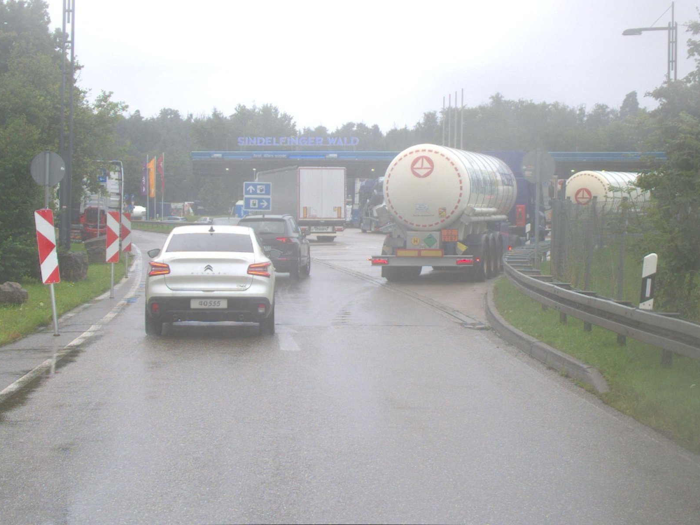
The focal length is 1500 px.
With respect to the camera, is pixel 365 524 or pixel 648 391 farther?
pixel 648 391

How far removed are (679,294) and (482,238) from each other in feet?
67.0

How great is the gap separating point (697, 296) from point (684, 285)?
2.65 feet

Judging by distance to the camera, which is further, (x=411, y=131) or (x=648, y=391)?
(x=411, y=131)

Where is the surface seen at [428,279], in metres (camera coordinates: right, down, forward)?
(1.82, 0.40, 35.14)

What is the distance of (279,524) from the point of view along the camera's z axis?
793 centimetres

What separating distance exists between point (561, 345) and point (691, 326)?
372 cm

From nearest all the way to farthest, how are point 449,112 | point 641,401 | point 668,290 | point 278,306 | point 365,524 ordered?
point 365,524
point 641,401
point 668,290
point 278,306
point 449,112

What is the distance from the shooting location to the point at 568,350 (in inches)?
682

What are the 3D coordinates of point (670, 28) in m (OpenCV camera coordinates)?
(11.77, -8.55, 55.24)

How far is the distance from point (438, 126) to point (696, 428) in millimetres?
23873

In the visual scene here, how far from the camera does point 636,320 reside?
15.0m

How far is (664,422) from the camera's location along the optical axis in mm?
12479

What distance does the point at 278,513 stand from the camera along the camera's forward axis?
809 centimetres

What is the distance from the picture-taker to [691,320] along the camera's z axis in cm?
1466

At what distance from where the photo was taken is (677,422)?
40.4 ft

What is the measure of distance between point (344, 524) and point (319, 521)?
0.58ft

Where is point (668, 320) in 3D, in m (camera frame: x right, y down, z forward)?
(3.10, 0.56, 14.67)

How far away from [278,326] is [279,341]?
0.77ft

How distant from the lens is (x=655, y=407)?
13.0 m

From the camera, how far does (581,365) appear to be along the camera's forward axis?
1577 cm

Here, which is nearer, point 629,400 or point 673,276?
point 629,400

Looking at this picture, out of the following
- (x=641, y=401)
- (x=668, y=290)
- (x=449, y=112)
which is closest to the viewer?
(x=641, y=401)
